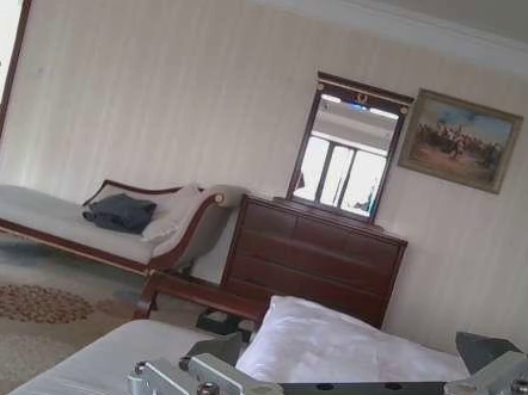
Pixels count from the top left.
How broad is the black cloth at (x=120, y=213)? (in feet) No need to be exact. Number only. 1
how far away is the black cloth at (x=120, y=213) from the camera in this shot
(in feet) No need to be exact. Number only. 10
